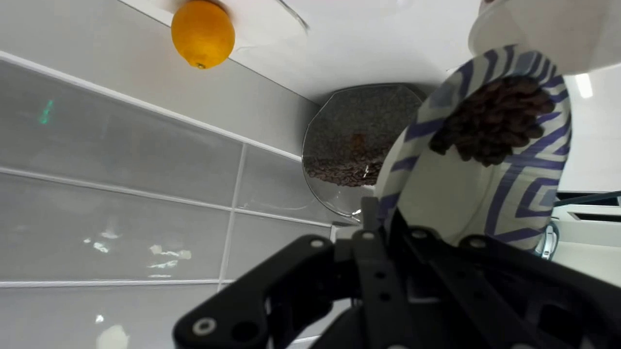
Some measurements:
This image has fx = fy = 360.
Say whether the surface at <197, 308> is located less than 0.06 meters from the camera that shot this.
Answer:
No
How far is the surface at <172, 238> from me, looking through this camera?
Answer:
0.445 meters
